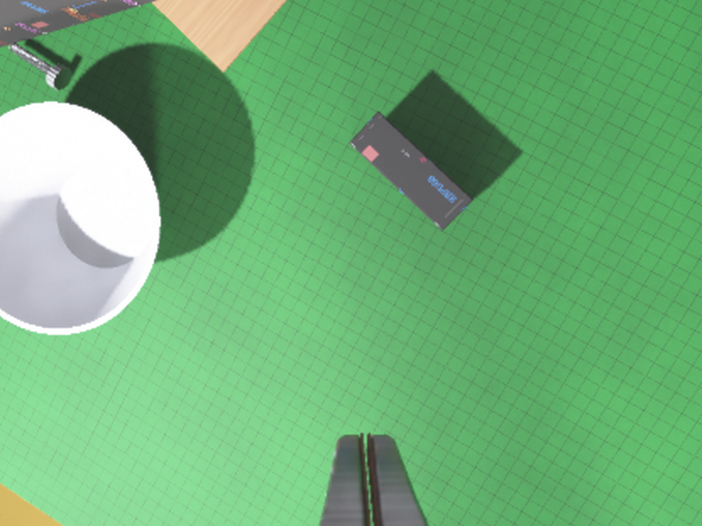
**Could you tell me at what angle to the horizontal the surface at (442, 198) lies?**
0 deg

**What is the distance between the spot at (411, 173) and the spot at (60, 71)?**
21.0 cm

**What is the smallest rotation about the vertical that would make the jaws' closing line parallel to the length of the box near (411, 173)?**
44 deg

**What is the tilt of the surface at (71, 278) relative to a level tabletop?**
62 deg

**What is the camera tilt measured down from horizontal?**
80 deg

